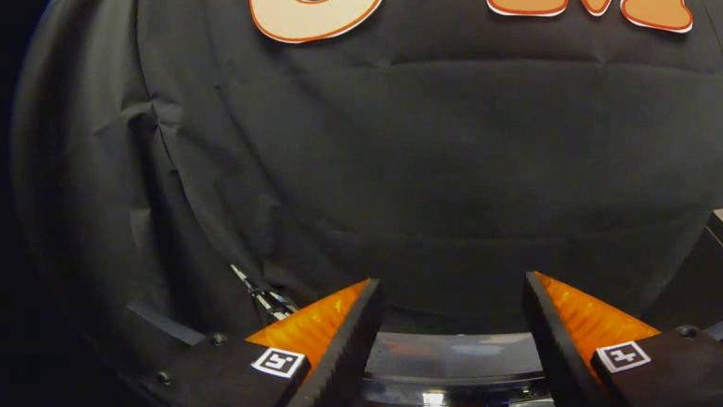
1. How far off is the spot at pixel 692,55 from whoever took this picture? Report lengths in centimeters. Round it. Just the number.
22
2. How far does the spot at pixel 638,253 lie from the point of view of this shot? Report lengths in centimeters. Round it. Just the number.
51
3. Depth-wise, which is further back, the spot at pixel 401,278 or the spot at pixel 451,91?
spot at pixel 401,278
4. am i right that the spot at pixel 388,239 is further from camera than the spot at pixel 306,46
yes
5. Compute the depth of the spot at pixel 629,185 in camera coordinates. Report lengths in centimeters. Round it. Just the number.
42
